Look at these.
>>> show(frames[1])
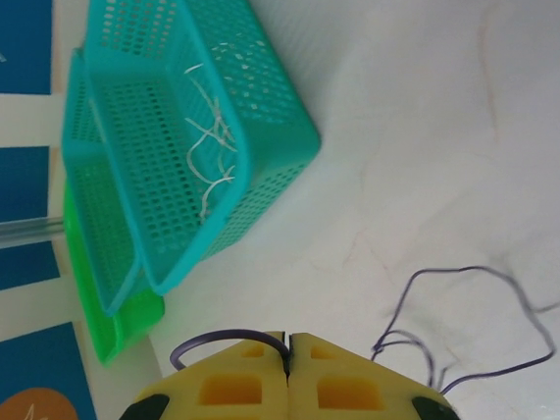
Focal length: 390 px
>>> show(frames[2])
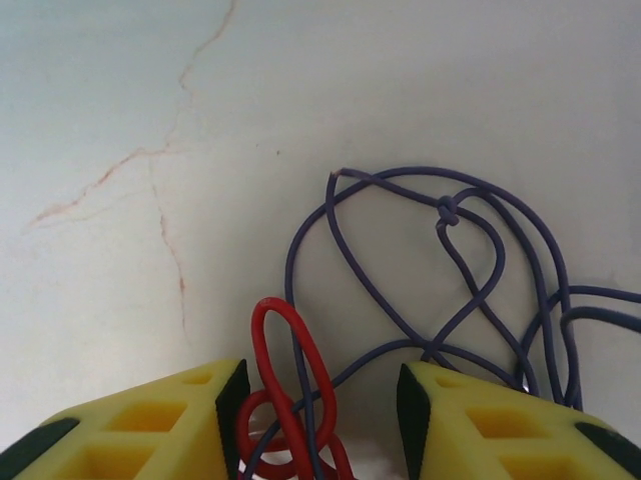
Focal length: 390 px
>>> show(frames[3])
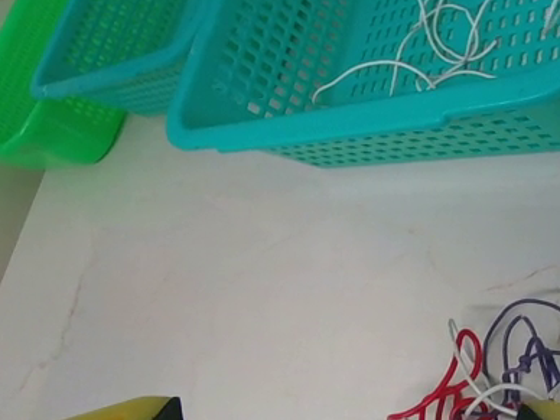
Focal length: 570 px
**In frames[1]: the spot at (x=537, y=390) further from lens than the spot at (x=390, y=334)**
No

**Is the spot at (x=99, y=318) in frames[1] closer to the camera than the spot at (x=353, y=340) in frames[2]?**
No

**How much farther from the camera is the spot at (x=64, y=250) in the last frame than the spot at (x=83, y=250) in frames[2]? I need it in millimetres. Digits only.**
530

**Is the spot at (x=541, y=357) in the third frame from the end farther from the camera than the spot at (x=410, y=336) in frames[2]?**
Yes

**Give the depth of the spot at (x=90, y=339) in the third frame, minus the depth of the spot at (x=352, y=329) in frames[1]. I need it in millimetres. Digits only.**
187

